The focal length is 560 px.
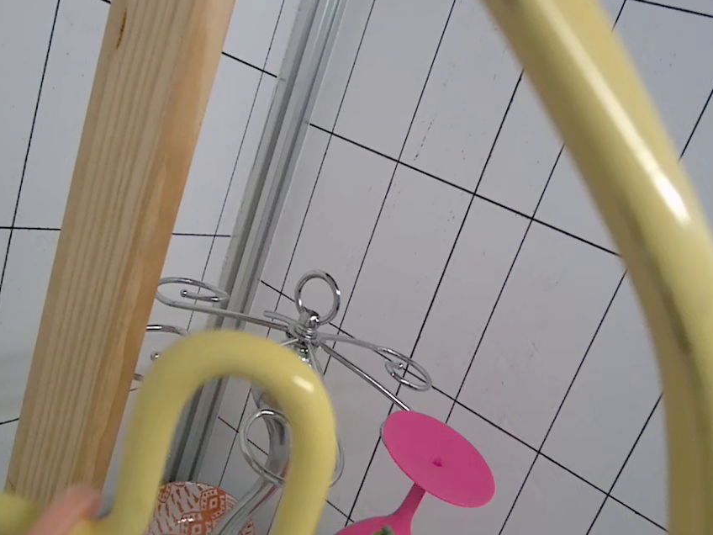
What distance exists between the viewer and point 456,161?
19.70 inches

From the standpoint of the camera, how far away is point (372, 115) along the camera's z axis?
53.9cm

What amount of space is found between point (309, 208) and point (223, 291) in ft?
0.413

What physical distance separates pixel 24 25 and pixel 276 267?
31.2 centimetres

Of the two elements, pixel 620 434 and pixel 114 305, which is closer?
pixel 114 305

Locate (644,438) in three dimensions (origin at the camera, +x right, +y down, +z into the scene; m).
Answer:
(0.217, 0.122, 0.437)

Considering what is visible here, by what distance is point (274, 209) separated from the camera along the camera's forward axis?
58.7 centimetres

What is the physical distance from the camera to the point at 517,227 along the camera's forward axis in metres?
0.477

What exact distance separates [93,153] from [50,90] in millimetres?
202

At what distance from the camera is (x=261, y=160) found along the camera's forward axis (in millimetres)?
569

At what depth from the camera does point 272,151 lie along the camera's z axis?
568 mm

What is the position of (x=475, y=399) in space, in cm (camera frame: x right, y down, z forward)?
(10.3, 10.9, 49.8)

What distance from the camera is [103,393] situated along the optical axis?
0.225m

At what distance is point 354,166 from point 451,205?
0.105 metres

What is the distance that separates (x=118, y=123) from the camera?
211 millimetres

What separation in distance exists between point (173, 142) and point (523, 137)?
0.341 meters

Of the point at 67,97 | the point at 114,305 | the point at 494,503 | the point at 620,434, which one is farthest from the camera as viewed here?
the point at 494,503

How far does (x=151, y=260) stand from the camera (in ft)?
0.713

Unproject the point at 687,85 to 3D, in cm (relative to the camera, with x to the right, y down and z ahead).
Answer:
(23.3, -12.0, 41.8)

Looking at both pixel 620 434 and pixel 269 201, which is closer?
pixel 620 434

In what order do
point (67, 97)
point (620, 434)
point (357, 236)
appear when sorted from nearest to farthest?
point (67, 97) < point (620, 434) < point (357, 236)

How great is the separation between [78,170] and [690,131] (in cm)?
40.2

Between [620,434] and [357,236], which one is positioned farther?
[357,236]
